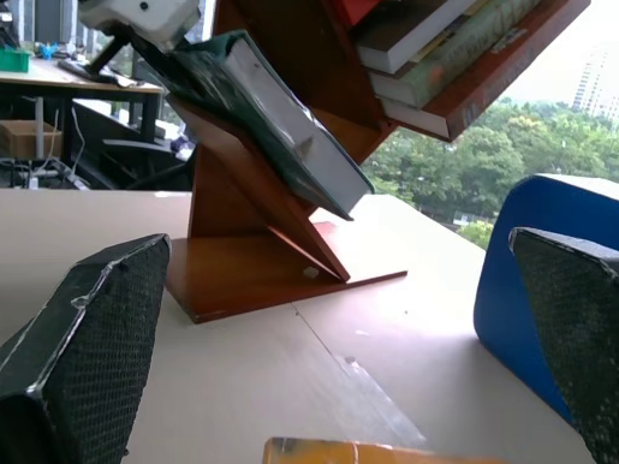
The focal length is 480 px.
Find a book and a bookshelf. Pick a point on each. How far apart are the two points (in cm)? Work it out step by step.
Book: pixel (267, 111), depth ~ 33.4 cm
Bookshelf: pixel (267, 260), depth ~ 52.7 cm
Difference across the image ~ 13.2 cm
Depth difference = 52.7 - 33.4 = 19.3 cm
Straight-line distance = sqrt(difference across the image**2 + depth difference**2) = sqrt(13.2**2 + 19.3**2) = 23.4 cm
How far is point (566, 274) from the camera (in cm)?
8.1
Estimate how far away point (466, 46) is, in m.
0.420
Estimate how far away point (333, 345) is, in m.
0.406
